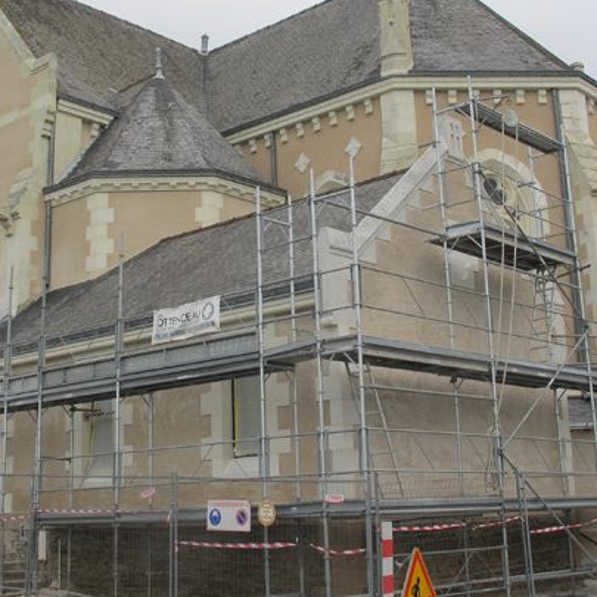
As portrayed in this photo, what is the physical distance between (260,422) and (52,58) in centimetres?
1219

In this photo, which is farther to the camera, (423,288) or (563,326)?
(563,326)

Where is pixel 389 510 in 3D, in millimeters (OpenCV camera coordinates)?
(971, 2259, 10952)

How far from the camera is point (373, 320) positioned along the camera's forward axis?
12.8m

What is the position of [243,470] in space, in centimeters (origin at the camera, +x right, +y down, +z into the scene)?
(-72, 226, 1342)

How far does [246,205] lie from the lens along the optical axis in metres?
21.5

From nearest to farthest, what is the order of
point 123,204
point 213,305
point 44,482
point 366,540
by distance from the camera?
1. point 366,540
2. point 213,305
3. point 44,482
4. point 123,204

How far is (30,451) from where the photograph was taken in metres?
17.1

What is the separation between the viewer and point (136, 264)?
61.8 feet

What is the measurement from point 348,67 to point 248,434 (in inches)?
514

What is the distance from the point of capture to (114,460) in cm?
1457

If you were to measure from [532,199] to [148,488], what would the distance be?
36.0ft

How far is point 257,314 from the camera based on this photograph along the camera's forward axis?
12.9 m

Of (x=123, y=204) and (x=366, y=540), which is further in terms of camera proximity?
(x=123, y=204)

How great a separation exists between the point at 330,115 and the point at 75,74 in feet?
21.0

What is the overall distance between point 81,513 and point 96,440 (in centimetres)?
201

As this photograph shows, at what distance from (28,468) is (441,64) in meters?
12.3

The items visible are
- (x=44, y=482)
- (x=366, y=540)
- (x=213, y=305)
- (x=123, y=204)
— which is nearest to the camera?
(x=366, y=540)

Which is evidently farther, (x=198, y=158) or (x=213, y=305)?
(x=198, y=158)

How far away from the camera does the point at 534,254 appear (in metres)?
15.1

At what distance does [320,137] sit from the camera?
2361 cm

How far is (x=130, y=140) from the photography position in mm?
21465

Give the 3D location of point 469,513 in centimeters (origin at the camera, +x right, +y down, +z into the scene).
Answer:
(215, 270, 1295)
